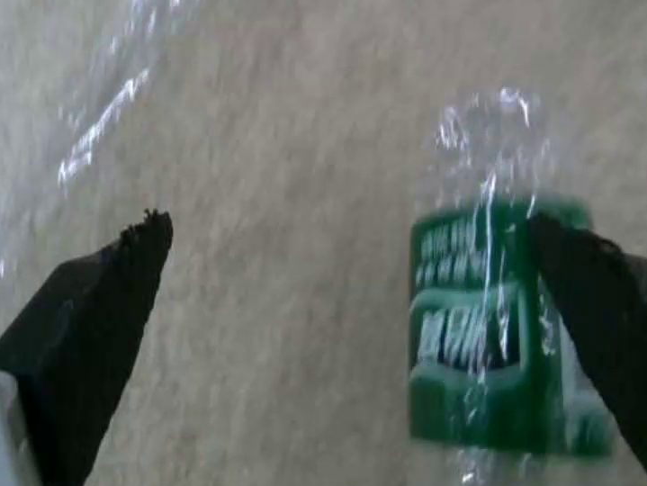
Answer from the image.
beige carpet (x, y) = column 289, row 86
